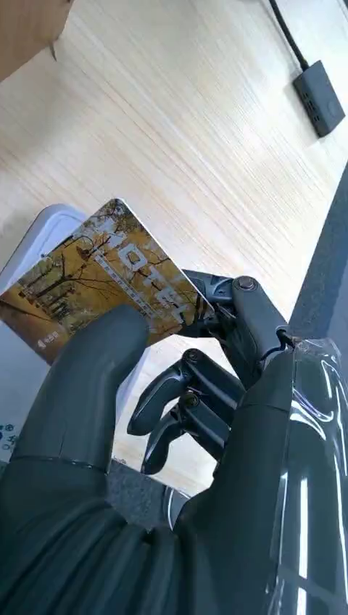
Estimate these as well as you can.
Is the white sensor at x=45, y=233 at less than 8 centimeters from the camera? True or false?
False.
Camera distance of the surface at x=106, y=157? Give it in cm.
20.0 centimeters.
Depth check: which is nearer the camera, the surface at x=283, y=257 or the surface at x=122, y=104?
The surface at x=122, y=104.
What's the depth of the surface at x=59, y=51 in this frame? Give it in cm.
19.1 centimeters.
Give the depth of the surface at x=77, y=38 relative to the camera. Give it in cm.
19.9 centimeters.
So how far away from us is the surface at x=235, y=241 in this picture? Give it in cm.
25.7 centimeters.
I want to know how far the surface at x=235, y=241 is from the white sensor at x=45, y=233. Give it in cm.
15.3 centimeters.
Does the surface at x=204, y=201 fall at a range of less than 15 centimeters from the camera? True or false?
False.
